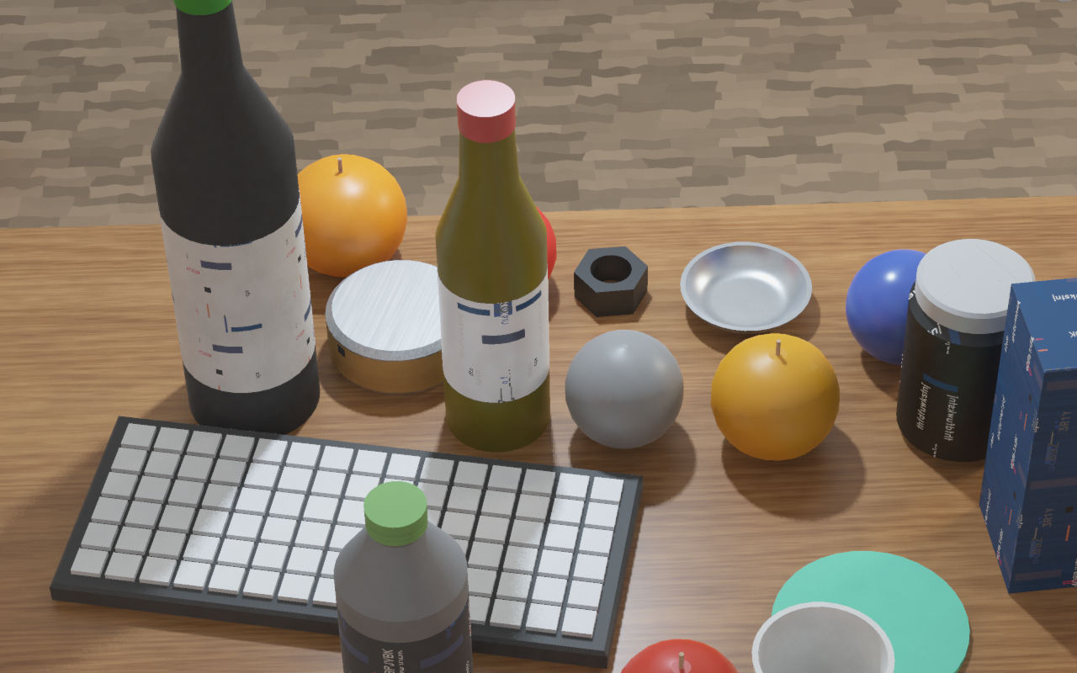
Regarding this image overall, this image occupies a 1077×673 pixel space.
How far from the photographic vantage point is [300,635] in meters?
1.394

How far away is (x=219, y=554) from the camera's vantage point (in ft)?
4.650

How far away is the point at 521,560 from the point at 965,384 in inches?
10.19

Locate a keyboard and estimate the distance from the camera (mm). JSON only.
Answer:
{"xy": [304, 503], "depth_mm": 1443}

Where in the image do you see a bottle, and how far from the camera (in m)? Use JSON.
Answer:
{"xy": [402, 590], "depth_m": 1.255}

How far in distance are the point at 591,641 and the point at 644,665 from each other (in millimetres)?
74

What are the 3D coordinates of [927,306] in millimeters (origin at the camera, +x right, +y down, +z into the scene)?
(209, -16, 1411)

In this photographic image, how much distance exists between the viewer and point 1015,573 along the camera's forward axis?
1.394 metres

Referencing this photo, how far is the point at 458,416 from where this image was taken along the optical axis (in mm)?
1482

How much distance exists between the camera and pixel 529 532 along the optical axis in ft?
4.663

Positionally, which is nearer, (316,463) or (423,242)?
(316,463)

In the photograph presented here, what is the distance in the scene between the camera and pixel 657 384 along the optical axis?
144.7 cm

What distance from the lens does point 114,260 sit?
1.611 m

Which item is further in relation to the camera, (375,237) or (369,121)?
(369,121)

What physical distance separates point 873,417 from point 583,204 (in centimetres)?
134.9

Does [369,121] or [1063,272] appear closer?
[1063,272]

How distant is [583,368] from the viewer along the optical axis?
145.5 centimetres

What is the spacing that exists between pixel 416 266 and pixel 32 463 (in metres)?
0.250

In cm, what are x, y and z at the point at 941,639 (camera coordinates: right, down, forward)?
(21.1, 15.9, 137.9)
